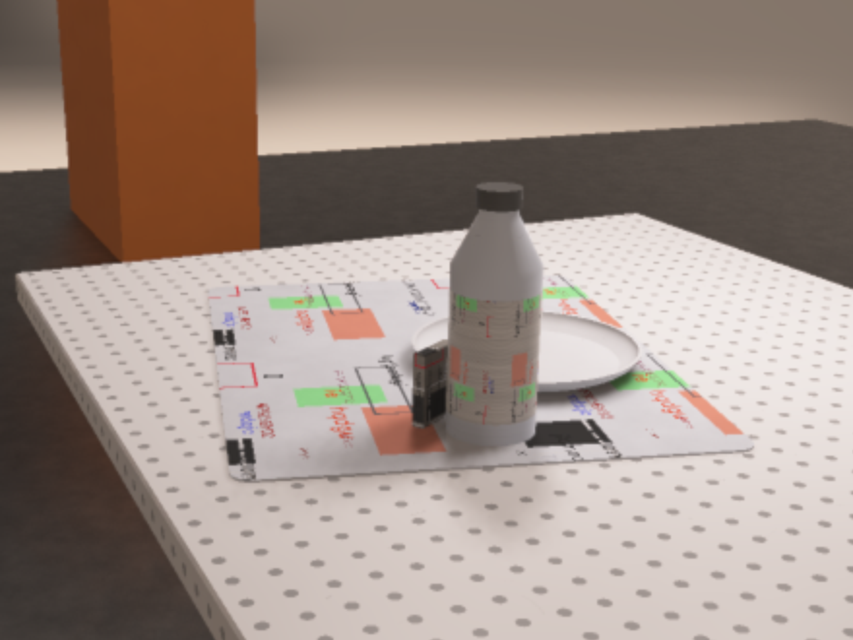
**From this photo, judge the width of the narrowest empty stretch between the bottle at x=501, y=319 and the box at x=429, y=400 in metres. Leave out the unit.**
0.005

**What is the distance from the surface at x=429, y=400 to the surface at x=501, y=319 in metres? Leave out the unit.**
0.087

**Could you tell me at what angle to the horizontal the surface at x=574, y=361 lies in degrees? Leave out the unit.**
0

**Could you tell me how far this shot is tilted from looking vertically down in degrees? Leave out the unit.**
72

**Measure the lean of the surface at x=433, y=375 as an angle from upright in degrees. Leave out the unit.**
0

